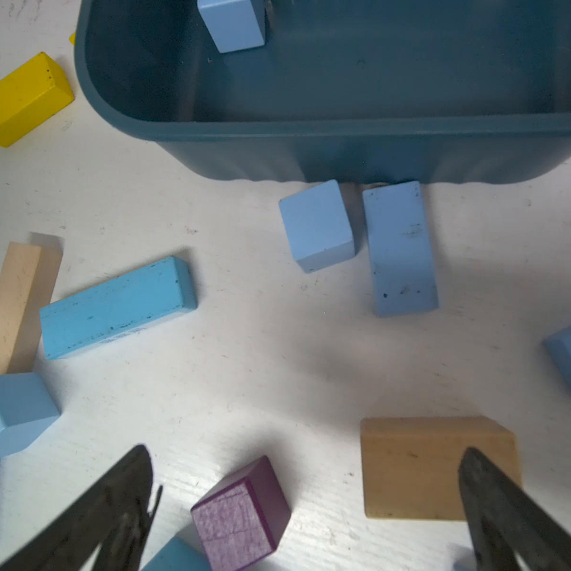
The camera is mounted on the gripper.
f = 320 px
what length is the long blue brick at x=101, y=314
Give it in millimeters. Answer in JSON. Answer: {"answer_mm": 89}
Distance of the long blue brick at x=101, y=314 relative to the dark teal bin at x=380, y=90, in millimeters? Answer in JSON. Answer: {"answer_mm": 195}
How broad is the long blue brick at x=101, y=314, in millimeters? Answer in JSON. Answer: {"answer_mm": 30}
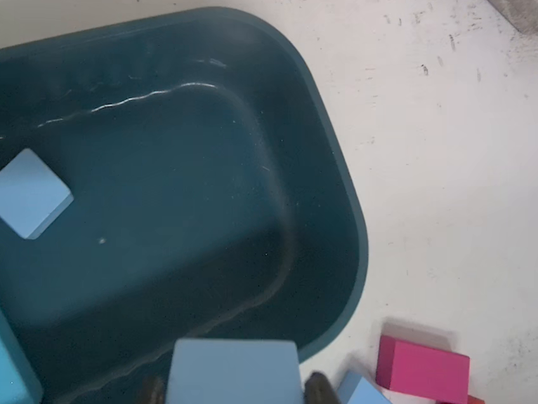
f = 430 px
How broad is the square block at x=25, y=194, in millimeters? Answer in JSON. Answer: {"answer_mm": 32}
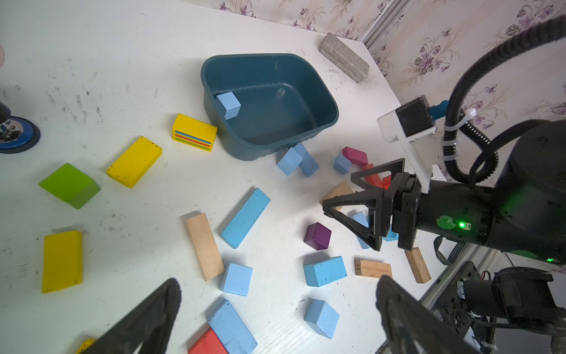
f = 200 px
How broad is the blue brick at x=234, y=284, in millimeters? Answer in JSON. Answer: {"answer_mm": 33}
